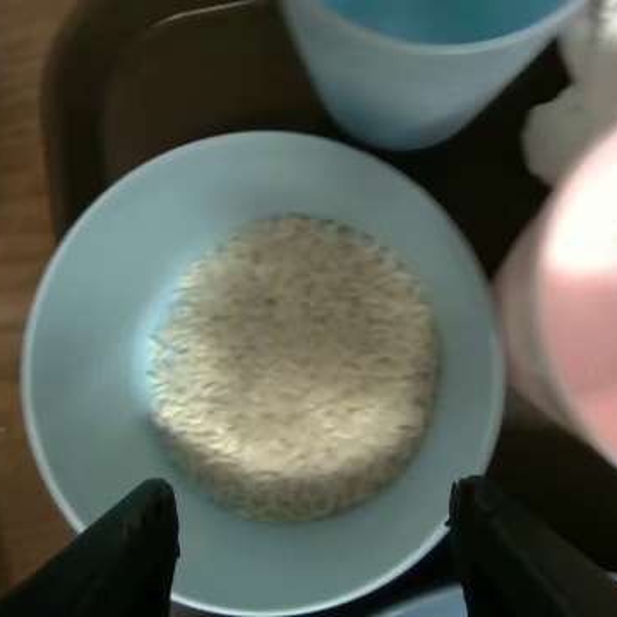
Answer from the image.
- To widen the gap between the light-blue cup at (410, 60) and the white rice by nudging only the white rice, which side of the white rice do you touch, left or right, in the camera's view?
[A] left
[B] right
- [B]
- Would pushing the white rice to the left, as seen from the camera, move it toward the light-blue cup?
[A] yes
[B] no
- [B]
